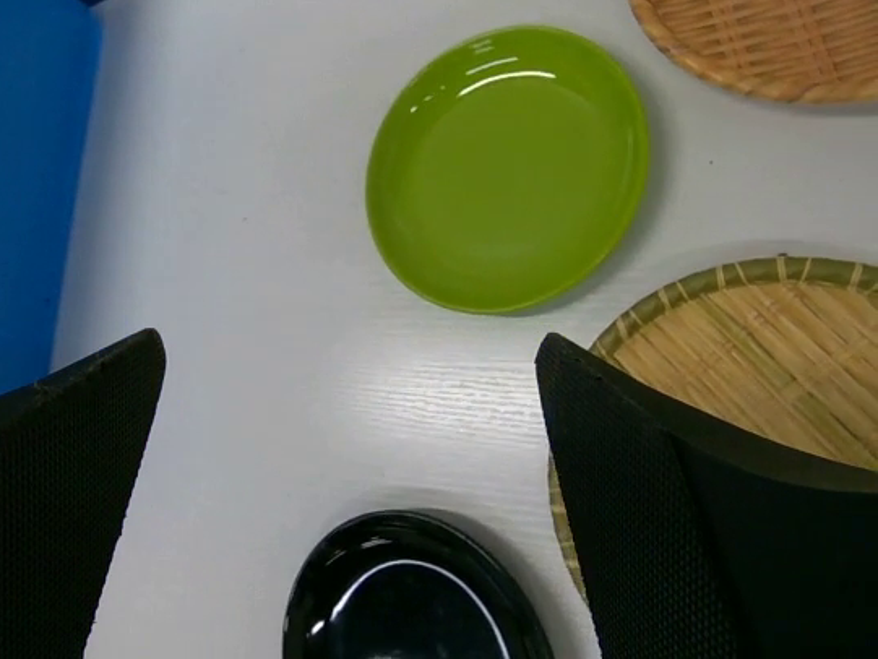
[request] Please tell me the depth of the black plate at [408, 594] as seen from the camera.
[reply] 31.3 centimetres
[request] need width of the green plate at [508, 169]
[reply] 15.0 centimetres
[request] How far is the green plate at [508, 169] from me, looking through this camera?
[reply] 33.0 centimetres
